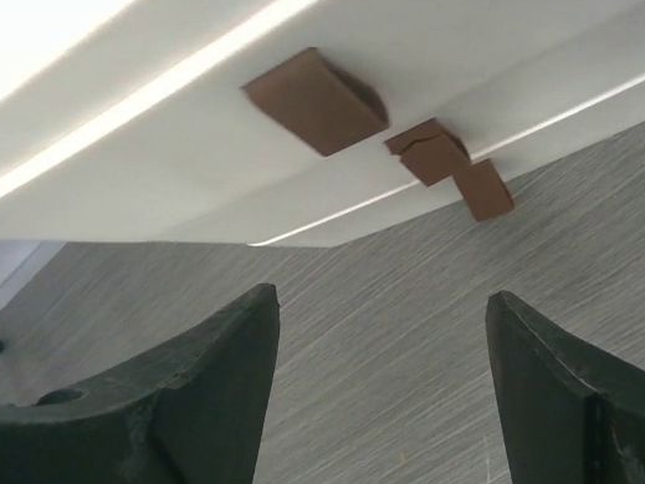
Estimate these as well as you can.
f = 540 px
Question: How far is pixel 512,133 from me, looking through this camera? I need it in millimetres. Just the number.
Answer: 219

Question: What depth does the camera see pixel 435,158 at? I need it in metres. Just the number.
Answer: 0.197

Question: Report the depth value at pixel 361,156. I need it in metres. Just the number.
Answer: 0.195

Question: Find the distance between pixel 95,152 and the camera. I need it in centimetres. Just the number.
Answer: 14.0

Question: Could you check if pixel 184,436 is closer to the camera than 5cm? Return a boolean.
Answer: false

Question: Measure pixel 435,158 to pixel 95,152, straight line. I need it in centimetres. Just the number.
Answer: 11.4

